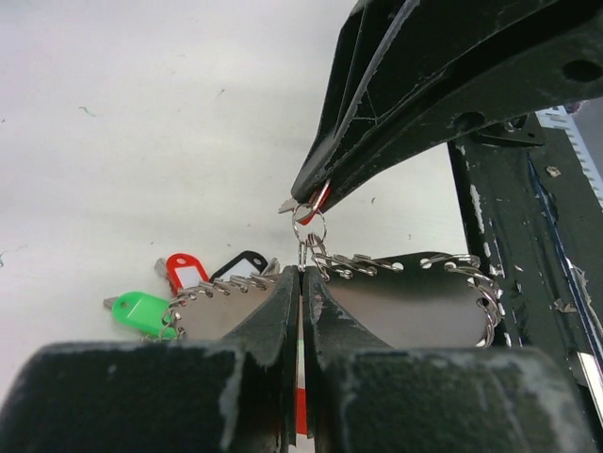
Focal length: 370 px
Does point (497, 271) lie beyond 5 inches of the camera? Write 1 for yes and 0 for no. 1
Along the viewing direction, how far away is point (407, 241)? 10.6 inches
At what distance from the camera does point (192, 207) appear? 10.3 inches
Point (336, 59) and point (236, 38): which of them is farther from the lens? Point (236, 38)
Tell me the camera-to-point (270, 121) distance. 12.5 inches
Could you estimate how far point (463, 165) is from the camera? 12.6 inches
